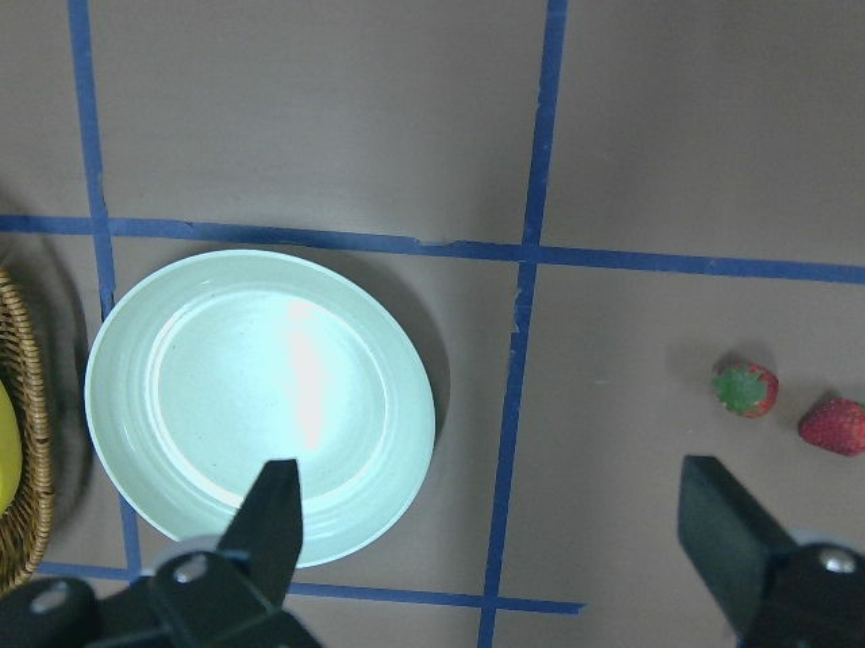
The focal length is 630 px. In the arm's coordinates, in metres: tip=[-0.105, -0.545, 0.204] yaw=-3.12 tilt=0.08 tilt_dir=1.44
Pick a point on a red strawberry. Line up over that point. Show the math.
Red strawberry: at (833, 425)
Going straight down, the gripper lands at: (475, 290)
Error right in the image ≈ 0.198 m
Error up in the image ≈ -0.074 m
Image right, in the arm's axes = (cos(yaw), sin(yaw)) = (cos(-3.12), sin(-3.12)) = (-1.000, -0.022)
Image up, in the arm's axes = (-sin(yaw), cos(yaw)) = (0.022, -1.000)
Move = error right * image right + error up * image up = 0.198 * (-1.000, -0.022) + (-0.074) * (0.022, -1.000) = (-0.200, 0.070) m
Target = tip + move = (-0.105, -0.545) + (-0.200, 0.070) = (-0.305, -0.475) m
Length of the move = sqrt((-0.200)^2 + 0.070^2) = 0.212 m
Lined up before the move (within 0.02 m)? 0.212 >= 0.02, so no
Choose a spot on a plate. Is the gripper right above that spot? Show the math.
Plate: at (241, 358)
Going straight down, the gripper lands at: (475, 290)
Error right in the image ≈ -0.135 m
Error up in the image ≈ -0.038 m
Image right, in the arm's axes = (cos(yaw), sin(yaw)) = (cos(-3.12), sin(-3.12)) = (-1.000, -0.022)
Image up, in the arm's axes = (-sin(yaw), cos(yaw)) = (0.022, -1.000)
Move = error right * image right + error up * image up = -0.135 * (-1.000, -0.022) + (-0.038) * (0.022, -1.000) = (0.134, 0.041) m
Target = tip + move = (-0.105, -0.545) + (0.134, 0.041) = (0.029, -0.504) m
Length of the move = sqrt(0.134^2 + 0.041^2) = 0.140 m
Lined up (within 0.02 m)? 0.140 >= 0.02, so no
